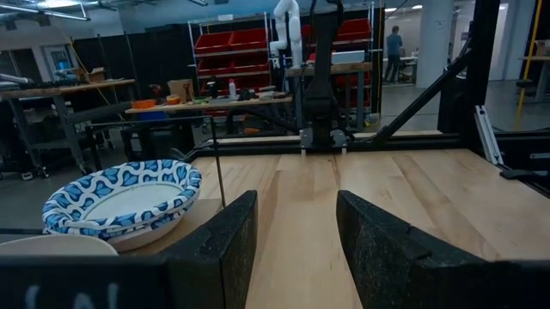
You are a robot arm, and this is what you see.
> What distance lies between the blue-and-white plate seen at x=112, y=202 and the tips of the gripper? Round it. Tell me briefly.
Right now, the blue-and-white plate seen at x=112, y=202 is 15 in from the gripper tips.
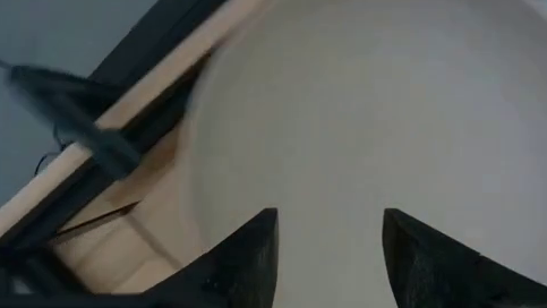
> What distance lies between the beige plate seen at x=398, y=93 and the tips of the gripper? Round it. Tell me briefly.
Right now, the beige plate seen at x=398, y=93 is 4 in from the gripper tips.
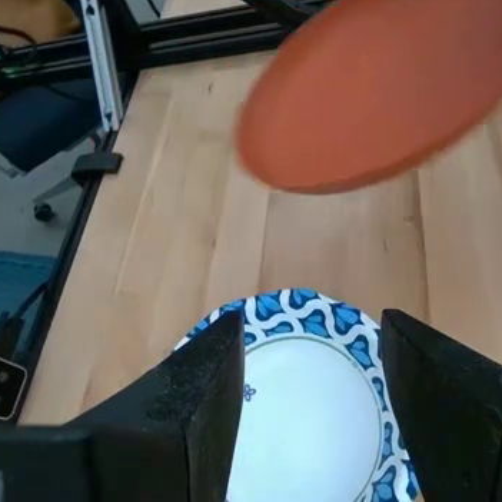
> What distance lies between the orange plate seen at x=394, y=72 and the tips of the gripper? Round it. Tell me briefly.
Right now, the orange plate seen at x=394, y=72 is 8 in from the gripper tips.
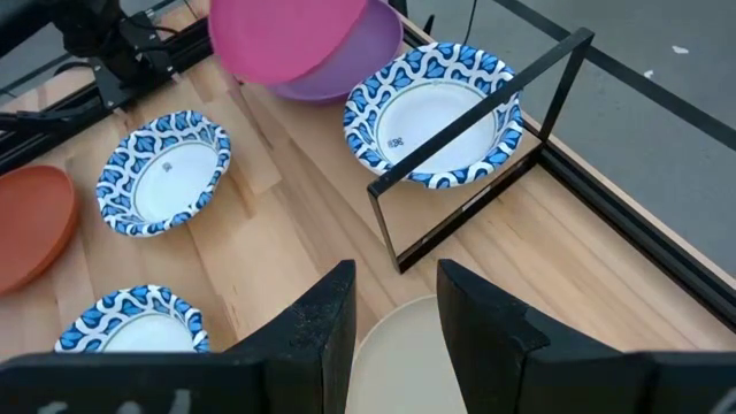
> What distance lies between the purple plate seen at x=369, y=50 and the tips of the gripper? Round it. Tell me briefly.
Right now, the purple plate seen at x=369, y=50 is 17 in from the gripper tips.
